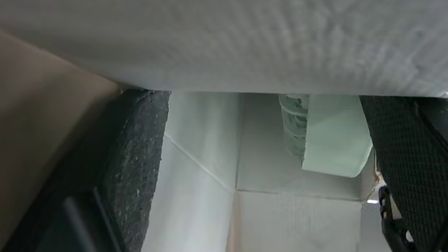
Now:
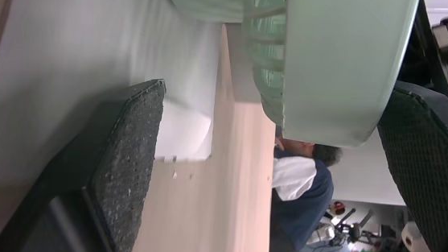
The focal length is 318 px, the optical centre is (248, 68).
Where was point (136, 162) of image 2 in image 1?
on the gripper
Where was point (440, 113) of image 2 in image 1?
on the gripper
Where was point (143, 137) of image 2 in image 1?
on the gripper
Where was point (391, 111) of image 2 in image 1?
on the gripper
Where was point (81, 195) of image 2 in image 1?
on the gripper
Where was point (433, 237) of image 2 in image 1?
on the gripper
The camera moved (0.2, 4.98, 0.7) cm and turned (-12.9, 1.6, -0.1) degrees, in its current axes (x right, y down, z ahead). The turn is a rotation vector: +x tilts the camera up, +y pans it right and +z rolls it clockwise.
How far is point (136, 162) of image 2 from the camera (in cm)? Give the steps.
Same point in image 1: it moves with the camera, so can't triangulate
Depth by eye ≈ 7.7 cm
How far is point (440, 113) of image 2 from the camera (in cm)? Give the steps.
Same point in image 1: it moves with the camera, so can't triangulate
Depth by eye ≈ 6.9 cm
